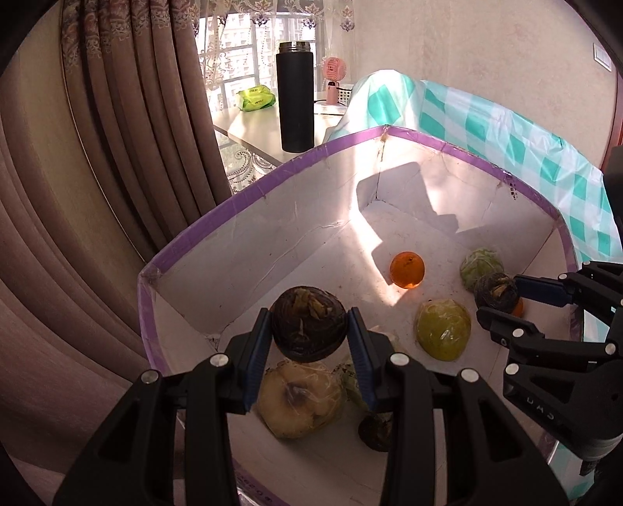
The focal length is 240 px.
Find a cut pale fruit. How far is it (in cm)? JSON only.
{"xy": [299, 397], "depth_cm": 14.8}
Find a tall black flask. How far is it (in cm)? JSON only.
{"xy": [295, 58], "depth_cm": 29.8}
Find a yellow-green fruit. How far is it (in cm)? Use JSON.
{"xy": [442, 329], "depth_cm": 18.1}
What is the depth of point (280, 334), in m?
0.111
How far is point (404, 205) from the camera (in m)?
0.311
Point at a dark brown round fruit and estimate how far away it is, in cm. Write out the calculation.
Location: (308, 317)
Opposite edges: (308, 286), (310, 362)
Size in pixels = √((310 - 308)² + (362 - 286)²) = 76 px
Physical size ≈ 3.8 cm
Distance = focal length × physical size / size in pixels = 240 × 3.8 / 76 = 12.0 cm
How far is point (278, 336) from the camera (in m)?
0.112
